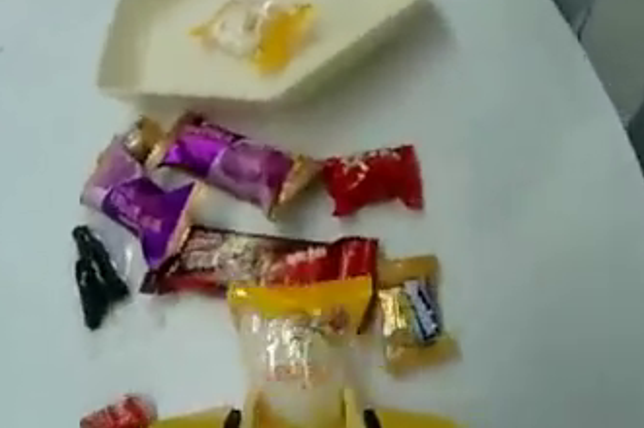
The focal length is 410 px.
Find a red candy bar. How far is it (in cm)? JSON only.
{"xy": [358, 181], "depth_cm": 17.0}
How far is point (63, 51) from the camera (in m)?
0.305
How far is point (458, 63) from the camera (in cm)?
20.5
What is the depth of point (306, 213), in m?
0.179
